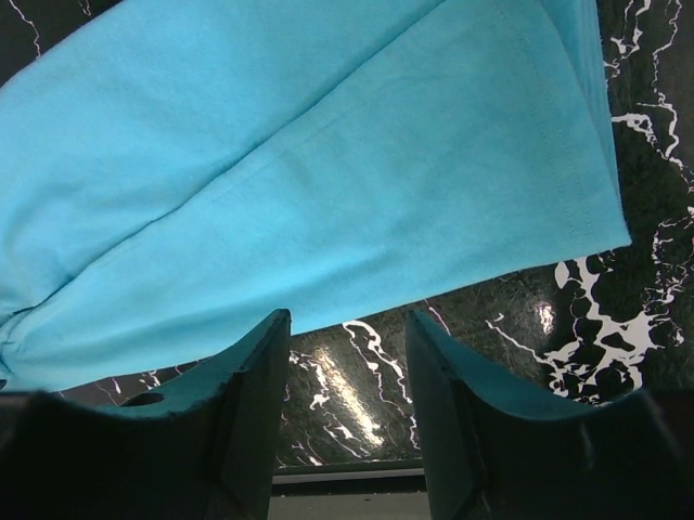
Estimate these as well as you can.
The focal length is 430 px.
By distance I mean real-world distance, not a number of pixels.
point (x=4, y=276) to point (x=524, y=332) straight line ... 34 cm
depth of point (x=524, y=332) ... 23 cm
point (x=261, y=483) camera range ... 10 cm
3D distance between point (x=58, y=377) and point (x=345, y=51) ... 34 cm
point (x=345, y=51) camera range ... 17 cm
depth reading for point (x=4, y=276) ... 28 cm
